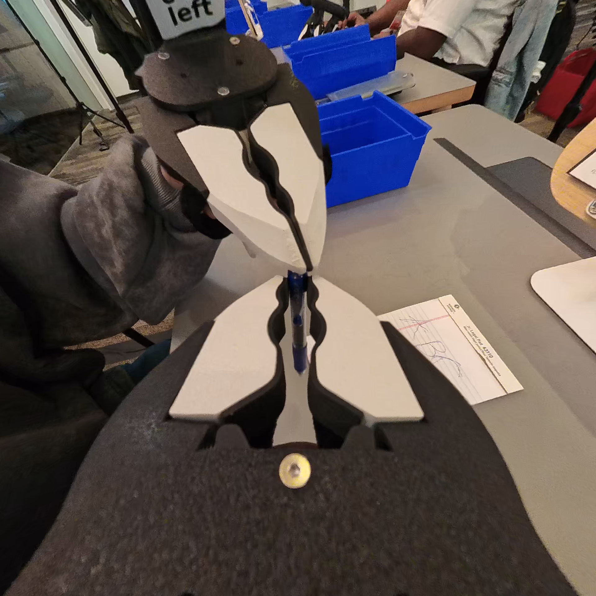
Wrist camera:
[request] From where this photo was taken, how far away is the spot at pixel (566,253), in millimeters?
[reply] Somewhere near 346 mm.
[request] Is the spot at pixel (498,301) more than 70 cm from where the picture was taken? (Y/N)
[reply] N
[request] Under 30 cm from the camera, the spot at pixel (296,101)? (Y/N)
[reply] Y
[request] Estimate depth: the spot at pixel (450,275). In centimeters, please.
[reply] Estimated at 35.4 cm.
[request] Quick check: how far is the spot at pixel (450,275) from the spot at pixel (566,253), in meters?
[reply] They're about 0.159 m apart.
